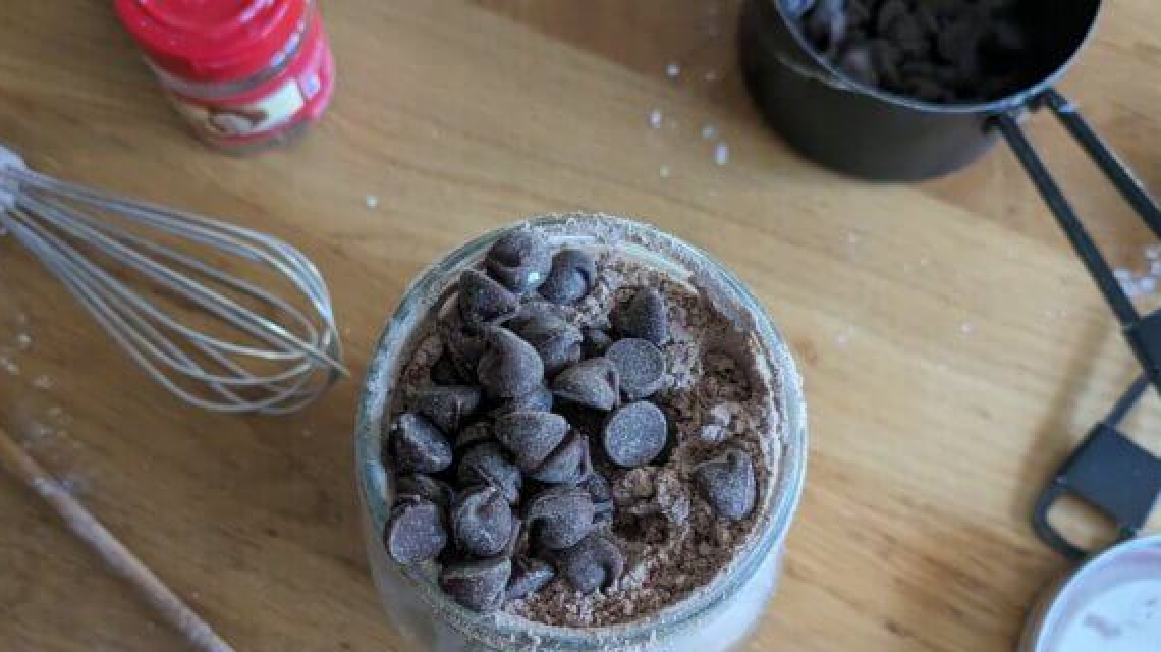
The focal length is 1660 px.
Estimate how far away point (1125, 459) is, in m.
0.38
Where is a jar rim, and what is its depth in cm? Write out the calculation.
Pixel: (640, 249)
Opposite edges: (367, 379), (799, 485)
Size in pixels = sqrt((799 - 367)^2 + (485 - 379)^2) = 445 px
Physical size: about 8.1 cm
Depth = focal length * physical size / size in pixels = 1660 * 8.1 / 445 = 30.2 cm
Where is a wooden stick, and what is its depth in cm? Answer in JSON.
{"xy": [70, 510], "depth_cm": 36.5}
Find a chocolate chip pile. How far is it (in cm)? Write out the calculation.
Pixel: (561, 441)
Opposite edges: (524, 229), (589, 620)
Size in pixels = sqrt((589 - 524)^2 + (620 - 229)^2) = 396 px
Physical size: about 7.0 cm
Depth = focal length * physical size / size in pixels = 1660 * 7.0 / 396 = 29.3 cm
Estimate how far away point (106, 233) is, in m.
0.39
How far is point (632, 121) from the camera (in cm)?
39.5
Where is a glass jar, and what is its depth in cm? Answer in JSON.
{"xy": [583, 646], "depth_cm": 29.0}
